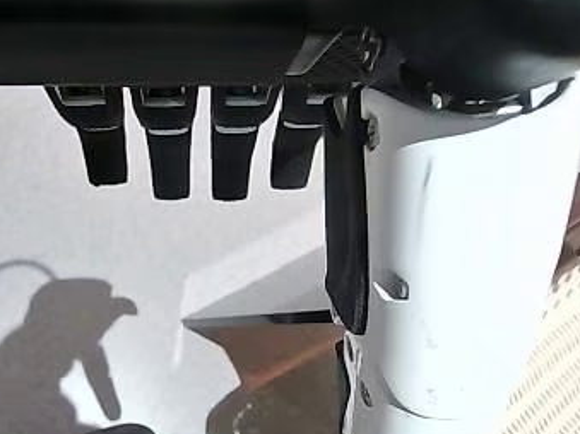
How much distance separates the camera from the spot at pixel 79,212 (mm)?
Estimated at 647 mm.
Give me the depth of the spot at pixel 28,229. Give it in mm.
Estimated at 613 mm.
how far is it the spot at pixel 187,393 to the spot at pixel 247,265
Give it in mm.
Looks like 177 mm.
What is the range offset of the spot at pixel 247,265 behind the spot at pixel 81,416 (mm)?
I'd say 141 mm.
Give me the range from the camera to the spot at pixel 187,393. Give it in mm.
Depth: 628 mm.
